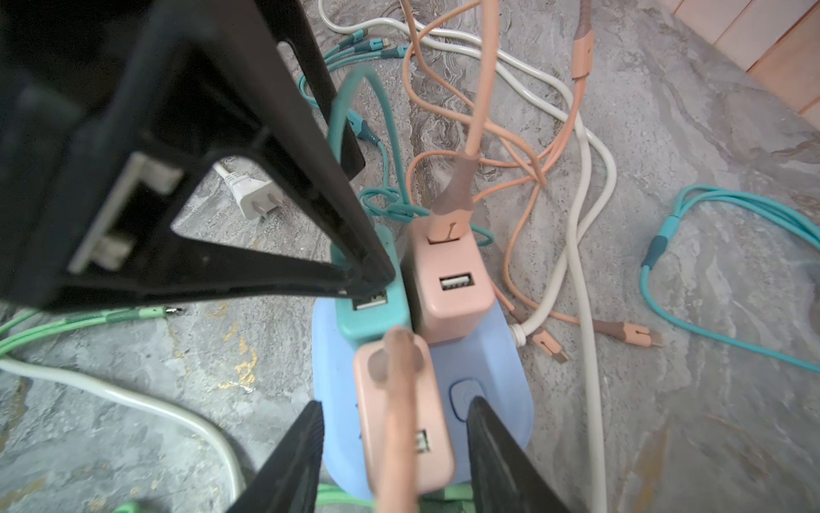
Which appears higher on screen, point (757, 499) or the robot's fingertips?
the robot's fingertips
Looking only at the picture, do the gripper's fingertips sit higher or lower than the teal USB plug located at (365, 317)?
lower
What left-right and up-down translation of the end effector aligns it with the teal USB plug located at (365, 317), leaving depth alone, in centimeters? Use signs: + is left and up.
(+0.7, +2.4)
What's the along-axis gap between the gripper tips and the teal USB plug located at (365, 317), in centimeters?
1.7
